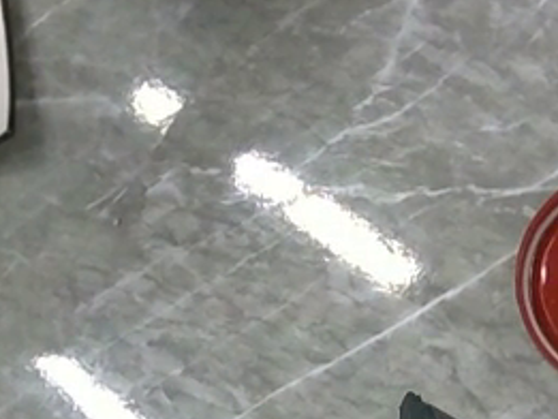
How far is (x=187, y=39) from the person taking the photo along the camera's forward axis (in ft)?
1.713

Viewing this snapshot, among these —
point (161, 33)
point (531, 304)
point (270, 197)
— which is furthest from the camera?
point (161, 33)

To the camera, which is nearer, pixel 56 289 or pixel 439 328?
pixel 439 328

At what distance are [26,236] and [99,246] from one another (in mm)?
52

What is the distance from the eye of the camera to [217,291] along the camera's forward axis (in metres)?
0.478

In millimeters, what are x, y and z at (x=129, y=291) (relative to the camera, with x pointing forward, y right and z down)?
(491, -89, 48)

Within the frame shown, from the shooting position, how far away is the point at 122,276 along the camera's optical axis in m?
0.494

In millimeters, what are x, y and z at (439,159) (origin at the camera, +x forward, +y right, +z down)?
(467, 84, -26)

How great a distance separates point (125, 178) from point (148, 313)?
0.278ft

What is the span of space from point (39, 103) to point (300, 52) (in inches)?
6.69

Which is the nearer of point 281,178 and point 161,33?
point 281,178

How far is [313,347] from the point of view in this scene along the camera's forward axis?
1.498ft

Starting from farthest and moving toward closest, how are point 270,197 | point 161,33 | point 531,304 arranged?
point 161,33 → point 270,197 → point 531,304

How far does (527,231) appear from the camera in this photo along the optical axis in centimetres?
43.8

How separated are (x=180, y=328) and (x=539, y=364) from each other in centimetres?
19.2

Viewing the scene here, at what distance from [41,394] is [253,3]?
10.46 inches

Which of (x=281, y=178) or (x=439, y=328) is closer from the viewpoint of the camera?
(x=439, y=328)

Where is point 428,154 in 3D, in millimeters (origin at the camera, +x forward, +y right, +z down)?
(468, 79, -28)

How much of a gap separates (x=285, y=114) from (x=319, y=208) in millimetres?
60

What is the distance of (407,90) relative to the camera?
18.92 inches

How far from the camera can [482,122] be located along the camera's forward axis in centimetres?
46.6

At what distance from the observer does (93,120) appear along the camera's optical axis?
1.722 ft

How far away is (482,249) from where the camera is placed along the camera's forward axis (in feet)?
1.474
